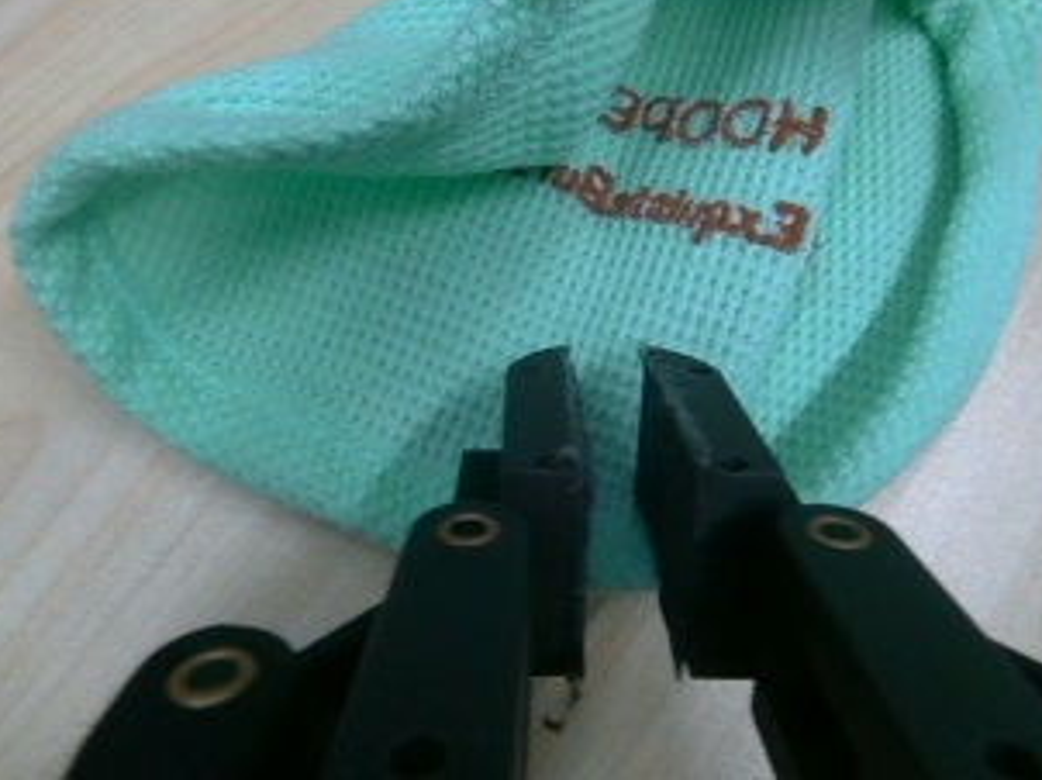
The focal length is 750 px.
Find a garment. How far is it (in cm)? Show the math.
Location: (502, 246)
Endpoints: (22, 270), (1019, 270)
Apparent size = 1019 − 22 = 997 px
Real size ≈ 14.5 cm
Depth = focal length × real size ÷ apparent size = 750 × 14.5 ÷ 997 = 10.9 cm
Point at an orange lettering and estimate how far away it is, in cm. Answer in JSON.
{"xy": [791, 229], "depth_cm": 10.4}
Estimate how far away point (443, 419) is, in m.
0.10
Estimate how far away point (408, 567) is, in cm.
6.3
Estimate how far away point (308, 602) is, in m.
0.11
